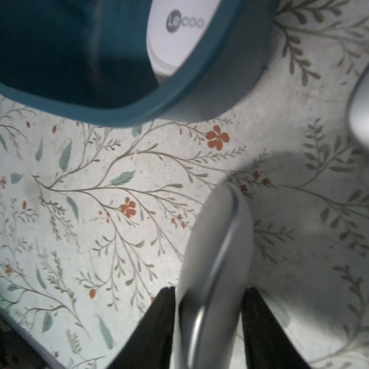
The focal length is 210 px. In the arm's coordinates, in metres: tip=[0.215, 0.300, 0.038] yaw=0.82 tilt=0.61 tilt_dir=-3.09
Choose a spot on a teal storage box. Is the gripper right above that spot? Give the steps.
Teal storage box: pixel (68, 48)
Where the gripper would land: (213, 299)
Error right in the image ≈ -0.118 m
Error up in the image ≈ 0.136 m
Image right, in the arm's axes = (cos(yaw), sin(yaw)) = (cos(0.82), sin(0.82)) = (0.682, 0.731)
Image up, in the arm's axes = (-sin(yaw), cos(yaw)) = (-0.731, 0.682)
Move = error right · image right + error up · image up = -0.118 · (0.682, 0.731) + 0.136 · (-0.731, 0.682) = (-0.180, 0.006) m
Goal = tip + move = (0.215, 0.300) + (-0.180, 0.006) = (0.035, 0.306) m
Distance to move = √((-0.180)² + 0.006²) = 0.180 m
Lined up (within 0.02 m)? 0.180 ≥ 0.02, so no
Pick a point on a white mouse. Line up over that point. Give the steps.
White mouse: pixel (179, 28)
Where the gripper would land: (213, 299)
Error right in the image ≈ -0.014 m
Error up in the image ≈ 0.114 m
Image right, in the arm's axes = (cos(yaw), sin(yaw)) = (cos(0.82), sin(0.82)) = (0.682, 0.731)
Image up, in the arm's axes = (-sin(yaw), cos(yaw)) = (-0.731, 0.682)
Move = error right · image right + error up · image up = -0.014 · (0.682, 0.731) + 0.114 · (-0.731, 0.682) = (-0.093, 0.068) m
Goal = tip + move = (0.215, 0.300) + (-0.093, 0.068) = (0.122, 0.368) m
Distance to move = √((-0.093)² + 0.068²) = 0.115 m
Lined up before moving (within 0.02 m)? 0.115 ≥ 0.02, so no
